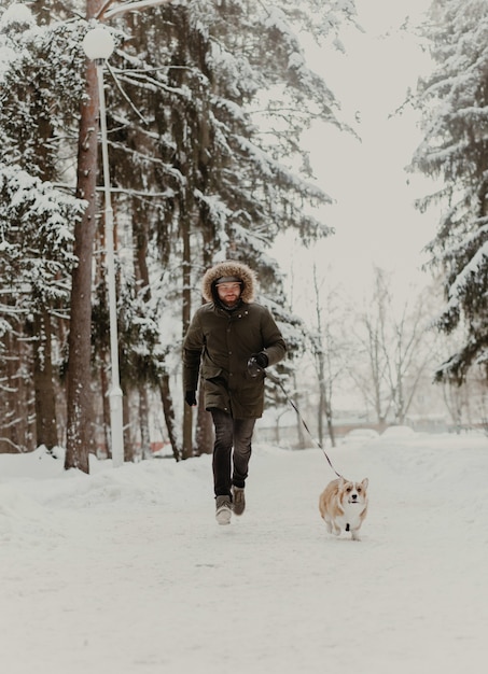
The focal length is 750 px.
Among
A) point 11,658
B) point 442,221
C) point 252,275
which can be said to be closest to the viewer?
point 11,658

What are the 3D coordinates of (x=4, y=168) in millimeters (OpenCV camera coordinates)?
(-3696, -2605, 11664)

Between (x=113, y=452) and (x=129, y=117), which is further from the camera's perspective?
(x=129, y=117)

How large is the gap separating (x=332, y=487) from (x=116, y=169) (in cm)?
1116

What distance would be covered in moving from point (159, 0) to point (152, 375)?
7177 millimetres

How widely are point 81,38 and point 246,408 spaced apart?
313 inches

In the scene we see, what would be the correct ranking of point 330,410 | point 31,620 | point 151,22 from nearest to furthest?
point 31,620, point 151,22, point 330,410

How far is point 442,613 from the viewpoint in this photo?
3.46 m

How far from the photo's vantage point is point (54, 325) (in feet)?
59.8

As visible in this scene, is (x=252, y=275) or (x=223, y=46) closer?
(x=252, y=275)

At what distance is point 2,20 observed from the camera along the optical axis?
1096 centimetres

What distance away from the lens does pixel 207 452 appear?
17984 millimetres

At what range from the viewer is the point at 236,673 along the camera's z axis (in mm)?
2736

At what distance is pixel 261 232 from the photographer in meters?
20.1

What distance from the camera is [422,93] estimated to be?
16312mm

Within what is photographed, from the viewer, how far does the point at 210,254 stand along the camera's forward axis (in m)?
16.8

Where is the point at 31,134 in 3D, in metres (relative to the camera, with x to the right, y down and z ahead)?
(-3.61, -3.45, 12.83)

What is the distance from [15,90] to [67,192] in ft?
7.71

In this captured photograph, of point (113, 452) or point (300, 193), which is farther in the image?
point (300, 193)

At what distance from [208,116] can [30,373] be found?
39.6 feet

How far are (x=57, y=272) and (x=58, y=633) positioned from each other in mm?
11995

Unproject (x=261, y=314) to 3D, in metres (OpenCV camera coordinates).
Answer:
(0.14, -0.19, 6.35)

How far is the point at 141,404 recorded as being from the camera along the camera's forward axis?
2541 cm
